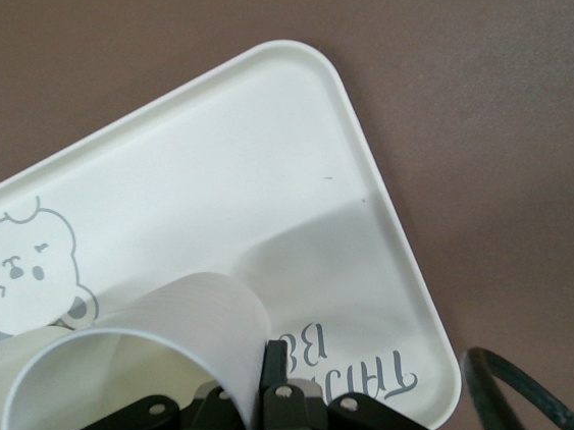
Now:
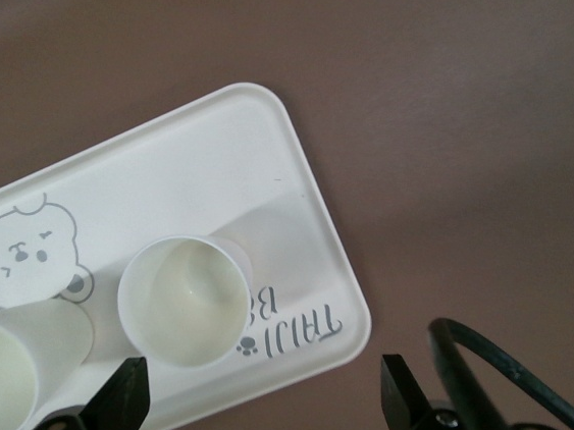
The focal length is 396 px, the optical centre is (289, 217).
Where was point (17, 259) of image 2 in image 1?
[12, 276]
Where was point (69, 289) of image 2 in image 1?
[71, 315]
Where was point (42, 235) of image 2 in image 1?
[37, 248]
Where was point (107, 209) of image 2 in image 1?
[110, 217]
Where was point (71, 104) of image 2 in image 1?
[63, 83]
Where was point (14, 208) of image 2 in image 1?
[5, 215]
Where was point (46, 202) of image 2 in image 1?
[39, 207]
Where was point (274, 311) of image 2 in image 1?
[323, 355]
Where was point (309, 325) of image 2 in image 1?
[371, 377]
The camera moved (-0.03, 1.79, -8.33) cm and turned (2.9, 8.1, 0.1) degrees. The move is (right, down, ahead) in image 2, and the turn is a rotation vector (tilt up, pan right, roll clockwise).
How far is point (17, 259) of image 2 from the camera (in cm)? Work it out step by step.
Match in image 1: (12, 276)
Lens distortion: small
Corrected for the turn = (12, 276) rotated by (-2.9, -8.1, -0.1) degrees = (-84, 306)
Parallax in x = -84 - 17 = -101 px
Pixels from centre = -84 - 289 = -373 px
Depth = (focal length * move right - pixels from centre * move ahead) / parallax = (396 * (-0.03) - (-373) * (-8.33)) / (-101) = (-11.88 - 3107.09) / (-101) = -3118.97 / (-101) = 30.9 cm
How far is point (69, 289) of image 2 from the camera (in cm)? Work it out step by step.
Match in image 1: (71, 315)
Lens distortion: small
Corrected for the turn = (71, 315) rotated by (-2.9, -8.1, -0.1) degrees = (-13, 348)
Parallax in x = -13 - 69 = -82 px
Pixels from centre = -13 - 289 = -302 px
Depth = (focal length * move right - pixels from centre * move ahead) / parallax = (396 * (-0.03) - (-302) * (-8.33)) / (-82) = (-11.88 - 2515.66) / (-82) = -2527.54 / (-82) = 30.8 cm
